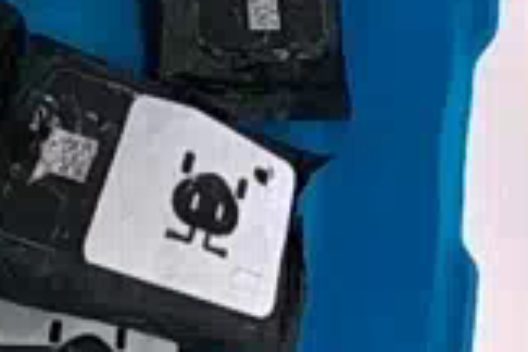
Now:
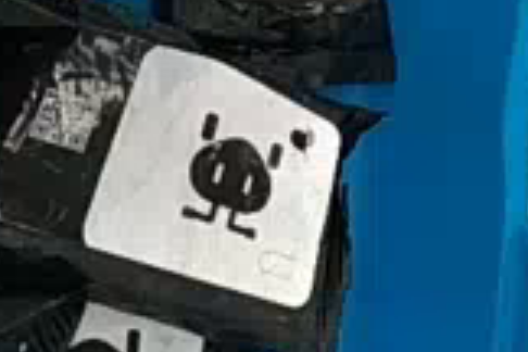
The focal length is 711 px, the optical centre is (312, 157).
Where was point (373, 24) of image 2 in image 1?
[330, 69]
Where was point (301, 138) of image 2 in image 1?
[263, 174]
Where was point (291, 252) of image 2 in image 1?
[257, 271]
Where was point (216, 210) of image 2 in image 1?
[194, 233]
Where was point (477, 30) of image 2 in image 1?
[419, 78]
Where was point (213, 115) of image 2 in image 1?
[191, 153]
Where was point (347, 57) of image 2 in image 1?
[307, 96]
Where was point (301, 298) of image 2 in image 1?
[265, 309]
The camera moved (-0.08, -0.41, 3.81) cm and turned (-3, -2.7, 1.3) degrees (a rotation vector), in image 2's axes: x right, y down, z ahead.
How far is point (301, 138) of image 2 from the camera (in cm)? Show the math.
In image 1: (263, 174)
Lens distortion: small
Without the rotation = (263, 174) rotated by (3, 2.7, -1.3) degrees = (297, 137)
Parallax in x = 297 - 301 = -4 px, too small to triangulate
Estimated depth ~ 20.1 cm
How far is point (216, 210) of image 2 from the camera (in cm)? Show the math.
In image 1: (194, 233)
Lens distortion: small
Without the rotation = (194, 233) rotated by (3, 2.7, -1.3) degrees = (230, 197)
Parallax in x = 230 - 216 = 14 px
Pixels from centre = 230 - 312 = -82 px
Depth = (focal length * move right - pixels from centre * move ahead) / parallax = (711 * (-0.08) - (-82) * 3.81) / 14 = (-56.88 - (-312.42)) / 14 = 255.54 / 14 = 18.3 cm
